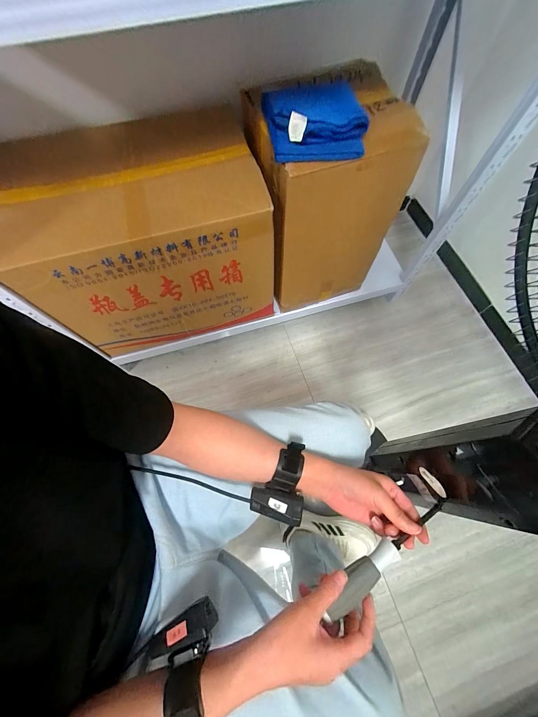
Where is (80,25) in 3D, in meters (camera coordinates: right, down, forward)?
(-0.209, -0.371, 0.311)

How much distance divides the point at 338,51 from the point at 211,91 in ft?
0.927

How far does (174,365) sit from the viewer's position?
1.088m

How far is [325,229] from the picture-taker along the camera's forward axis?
70.1 centimetres

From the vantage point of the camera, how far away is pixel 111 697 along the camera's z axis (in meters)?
0.274

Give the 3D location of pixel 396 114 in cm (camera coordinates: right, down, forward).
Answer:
(25.2, -48.4, 55.5)

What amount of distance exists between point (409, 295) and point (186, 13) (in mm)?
1175

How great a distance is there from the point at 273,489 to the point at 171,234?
0.515 meters

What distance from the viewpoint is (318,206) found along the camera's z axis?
2.062ft

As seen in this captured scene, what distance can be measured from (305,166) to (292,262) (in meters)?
0.291

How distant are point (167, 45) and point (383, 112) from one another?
1.402ft

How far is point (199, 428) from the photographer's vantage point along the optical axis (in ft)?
1.221

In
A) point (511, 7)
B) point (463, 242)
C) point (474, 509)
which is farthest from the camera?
point (463, 242)

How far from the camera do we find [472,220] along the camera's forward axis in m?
1.081

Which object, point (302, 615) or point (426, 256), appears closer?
point (302, 615)

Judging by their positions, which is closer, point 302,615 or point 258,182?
point 302,615

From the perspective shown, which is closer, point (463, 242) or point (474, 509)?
point (474, 509)

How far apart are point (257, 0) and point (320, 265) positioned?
552 millimetres

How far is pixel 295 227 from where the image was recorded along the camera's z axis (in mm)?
688

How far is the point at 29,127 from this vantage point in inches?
27.13

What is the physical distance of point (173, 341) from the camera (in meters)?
0.971

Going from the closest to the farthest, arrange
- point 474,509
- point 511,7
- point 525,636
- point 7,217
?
point 474,509 < point 7,217 < point 511,7 < point 525,636

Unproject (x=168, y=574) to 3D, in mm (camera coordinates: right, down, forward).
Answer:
(-127, 273, 353)
